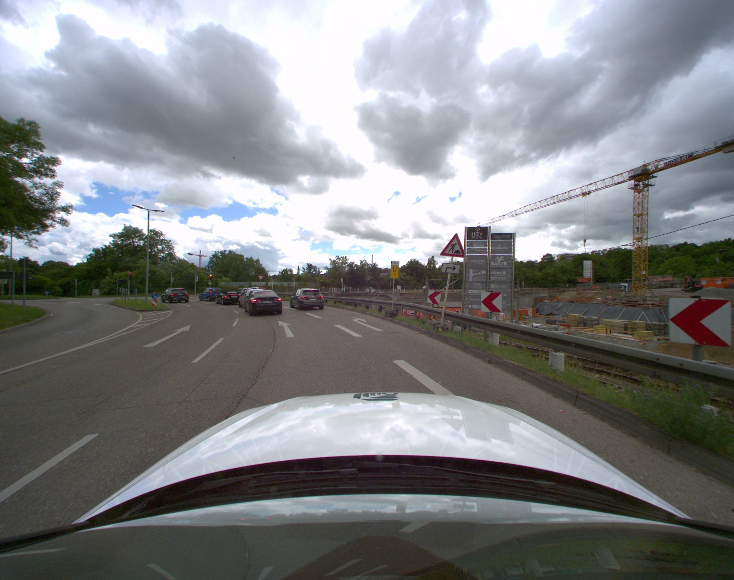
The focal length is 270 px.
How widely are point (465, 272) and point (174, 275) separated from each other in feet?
227

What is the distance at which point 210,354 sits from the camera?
6619mm

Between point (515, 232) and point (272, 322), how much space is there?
1048 centimetres

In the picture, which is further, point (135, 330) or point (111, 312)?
point (111, 312)

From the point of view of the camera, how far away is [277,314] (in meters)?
16.7

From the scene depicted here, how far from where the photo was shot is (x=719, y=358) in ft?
94.1

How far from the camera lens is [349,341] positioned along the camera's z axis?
806cm

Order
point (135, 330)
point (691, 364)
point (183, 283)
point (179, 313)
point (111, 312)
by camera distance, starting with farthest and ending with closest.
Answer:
point (183, 283), point (691, 364), point (111, 312), point (179, 313), point (135, 330)

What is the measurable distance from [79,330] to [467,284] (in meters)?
15.5

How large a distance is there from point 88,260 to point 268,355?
77.2 metres

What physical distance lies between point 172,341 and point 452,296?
7269 cm

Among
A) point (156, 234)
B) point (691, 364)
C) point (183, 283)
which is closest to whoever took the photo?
point (691, 364)

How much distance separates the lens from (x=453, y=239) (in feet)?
28.5

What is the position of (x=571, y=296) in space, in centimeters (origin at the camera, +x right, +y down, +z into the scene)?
(5312, 221, 7326)

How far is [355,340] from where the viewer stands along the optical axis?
797 centimetres

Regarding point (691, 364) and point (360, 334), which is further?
point (691, 364)

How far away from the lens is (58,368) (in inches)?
225

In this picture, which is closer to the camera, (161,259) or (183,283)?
(183,283)

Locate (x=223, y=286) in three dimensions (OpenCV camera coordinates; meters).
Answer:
(-32.20, -0.48, 59.67)

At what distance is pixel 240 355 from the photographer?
21.4 ft

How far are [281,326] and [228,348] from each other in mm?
4026

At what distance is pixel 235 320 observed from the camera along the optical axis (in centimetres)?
1389

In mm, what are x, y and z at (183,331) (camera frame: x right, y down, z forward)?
(-7226, 1619, 10524)
